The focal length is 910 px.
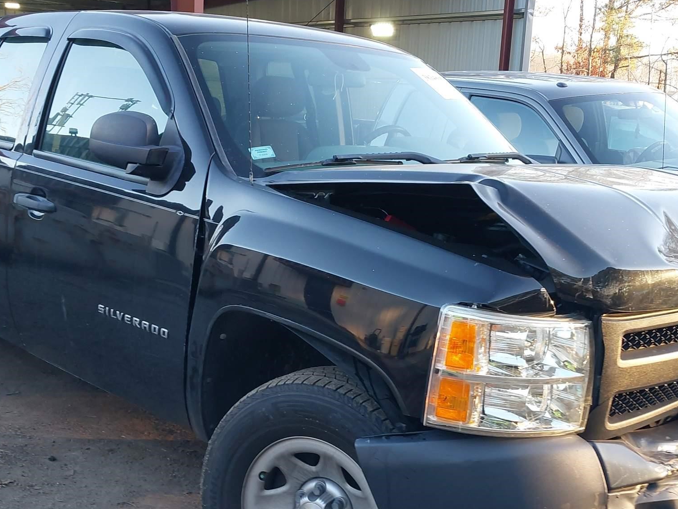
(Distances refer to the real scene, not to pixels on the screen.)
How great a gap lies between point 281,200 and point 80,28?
5.37 ft

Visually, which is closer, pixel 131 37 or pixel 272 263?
pixel 272 263

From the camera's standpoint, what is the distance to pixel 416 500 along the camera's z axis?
7.83 feet

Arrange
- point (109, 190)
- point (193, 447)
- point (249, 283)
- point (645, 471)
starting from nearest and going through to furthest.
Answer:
1. point (645, 471)
2. point (249, 283)
3. point (109, 190)
4. point (193, 447)

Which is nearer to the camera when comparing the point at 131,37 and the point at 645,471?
the point at 645,471

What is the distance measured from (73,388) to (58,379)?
21 centimetres

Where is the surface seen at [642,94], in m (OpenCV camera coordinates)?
(2.17, -1.14, 6.62)

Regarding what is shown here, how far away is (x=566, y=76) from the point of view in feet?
22.8

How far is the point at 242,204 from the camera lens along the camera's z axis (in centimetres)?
306

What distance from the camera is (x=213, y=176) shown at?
10.5 feet

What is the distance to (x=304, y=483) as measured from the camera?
2.83 metres

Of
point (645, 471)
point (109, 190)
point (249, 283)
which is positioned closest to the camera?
point (645, 471)

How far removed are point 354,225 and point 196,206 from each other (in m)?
0.73

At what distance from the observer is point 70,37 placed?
404 centimetres

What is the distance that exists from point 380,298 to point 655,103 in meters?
4.78

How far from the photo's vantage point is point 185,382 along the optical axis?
326cm

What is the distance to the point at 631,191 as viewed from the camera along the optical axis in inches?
111

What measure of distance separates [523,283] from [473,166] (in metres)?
0.77

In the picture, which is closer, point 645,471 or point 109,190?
point 645,471

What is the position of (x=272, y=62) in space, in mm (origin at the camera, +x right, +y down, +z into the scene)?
(-268, -773, 3724)

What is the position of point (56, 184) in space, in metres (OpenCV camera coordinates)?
(-1.17, -0.29, 3.79)

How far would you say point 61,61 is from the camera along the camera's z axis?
13.2 feet

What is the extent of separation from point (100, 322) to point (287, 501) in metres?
1.21
